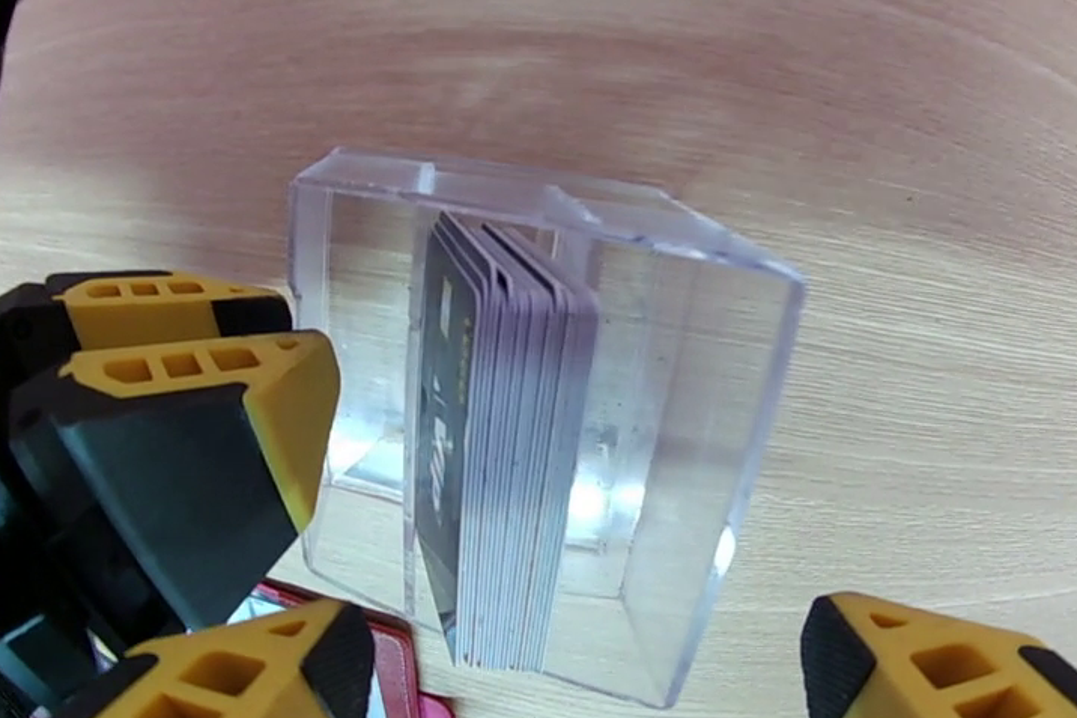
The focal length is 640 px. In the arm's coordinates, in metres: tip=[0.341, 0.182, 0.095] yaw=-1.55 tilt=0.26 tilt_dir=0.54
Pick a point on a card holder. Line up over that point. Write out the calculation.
Card holder: pixel (414, 709)
Going straight down, the gripper lands at: (632, 425)
Offset right in the image ~ -0.086 m
Offset up in the image ~ -0.139 m
Image right, in the arm's axes = (cos(yaw), sin(yaw)) = (cos(-1.55), sin(-1.55)) = (0.021, -1.000)
Image up, in the arm's axes = (-sin(yaw), cos(yaw)) = (1.000, 0.021)
Move = offset right * image right + offset up * image up = -0.086 * (0.021, -1.000) + (-0.139) * (1.000, 0.021) = (-0.141, 0.083) m
Goal = tip + move = (0.341, 0.182) + (-0.141, 0.083) = (0.200, 0.265) m
Distance to move = sqrt((-0.141)**2 + 0.083**2) = 0.164 m
Lined up already (within 0.02 m)? 0.164 >= 0.02, so no
